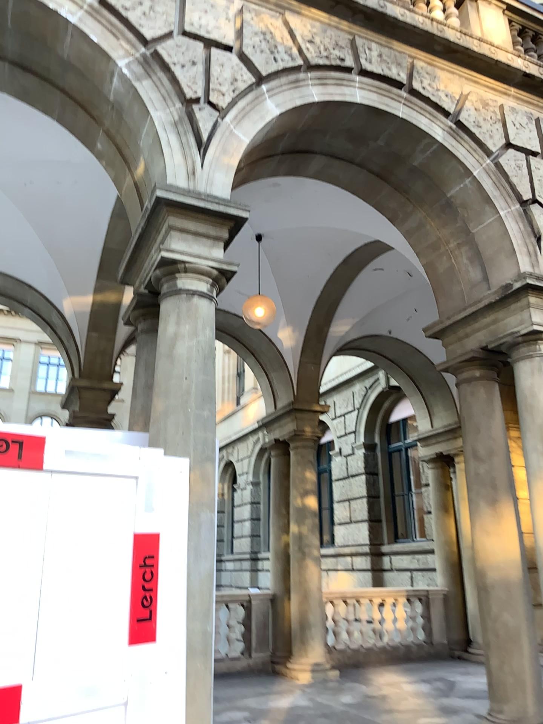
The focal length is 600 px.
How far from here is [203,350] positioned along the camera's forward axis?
358 cm

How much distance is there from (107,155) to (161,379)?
7.16 feet

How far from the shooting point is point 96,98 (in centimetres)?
437

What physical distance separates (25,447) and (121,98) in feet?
8.53

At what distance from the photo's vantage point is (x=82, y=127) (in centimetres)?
469

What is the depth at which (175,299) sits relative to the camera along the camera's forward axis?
3787 millimetres

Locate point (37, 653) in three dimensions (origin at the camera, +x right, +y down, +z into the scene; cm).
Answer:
(-96, 123, 247)

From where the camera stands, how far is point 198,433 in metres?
3.37

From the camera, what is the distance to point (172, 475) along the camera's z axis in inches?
122

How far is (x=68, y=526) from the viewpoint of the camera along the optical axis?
8.83 ft

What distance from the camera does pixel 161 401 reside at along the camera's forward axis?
137 inches

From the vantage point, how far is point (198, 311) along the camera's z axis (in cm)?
365

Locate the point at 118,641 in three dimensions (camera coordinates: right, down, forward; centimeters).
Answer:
(-69, 131, 274)

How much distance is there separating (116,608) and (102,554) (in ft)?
0.83

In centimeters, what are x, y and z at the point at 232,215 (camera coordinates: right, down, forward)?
(-24, -89, 383)
